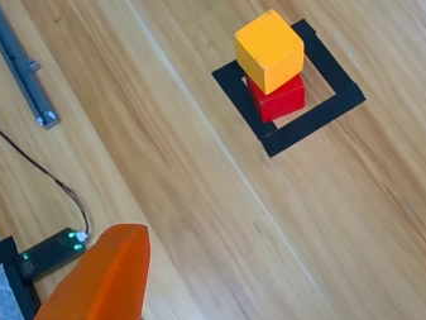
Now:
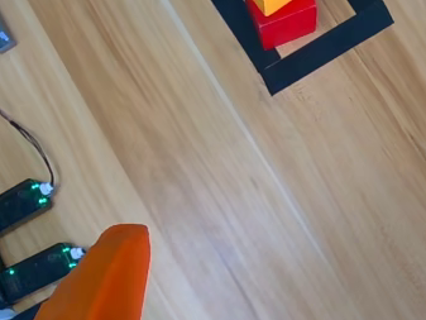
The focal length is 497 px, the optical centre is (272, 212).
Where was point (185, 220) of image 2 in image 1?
[199, 261]
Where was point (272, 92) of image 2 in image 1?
[270, 155]
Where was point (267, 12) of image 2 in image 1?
[267, 91]
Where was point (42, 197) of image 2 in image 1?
[78, 244]
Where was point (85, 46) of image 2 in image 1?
[117, 122]
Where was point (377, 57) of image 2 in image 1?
[354, 126]
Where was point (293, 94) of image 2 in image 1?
[288, 156]
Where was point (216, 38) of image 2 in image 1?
[224, 114]
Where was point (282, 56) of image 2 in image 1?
[278, 127]
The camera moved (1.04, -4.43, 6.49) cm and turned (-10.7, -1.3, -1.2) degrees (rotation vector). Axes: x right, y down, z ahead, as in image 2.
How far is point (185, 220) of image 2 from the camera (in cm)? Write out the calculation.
Match in image 1: (199, 261)
Lens distortion: small
With the camera's turn undone = (199, 261) rotated by (10.7, 1.3, 1.2) degrees = (211, 166)
Parallax in y = 166 - 220 = -54 px
Pixels from centre = 166 - 212 = -46 px
Depth = (focal length × move down - pixels from centre × move ahead) / parallax = (497 × (-4.43) - (-46) × 6.49) / (-54) = (-2201.71 - (-298.54)) / (-54) = -1903.17 / (-54) = 35.2 cm
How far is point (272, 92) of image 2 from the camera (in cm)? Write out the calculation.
Match in image 1: (270, 155)
Lens distortion: small
With the camera's turn undone = (270, 155) rotated by (10.7, 1.3, 1.2) degrees = (284, 58)
Parallax in y = 58 - 92 = -34 px
Pixels from centre = 58 - 212 = -154 px
Depth = (focal length × move down - pixels from centre × move ahead) / parallax = (497 × (-4.43) - (-154) × 6.49) / (-34) = (-2201.71 - (-999.46)) / (-34) = -1202.25 / (-34) = 35.4 cm
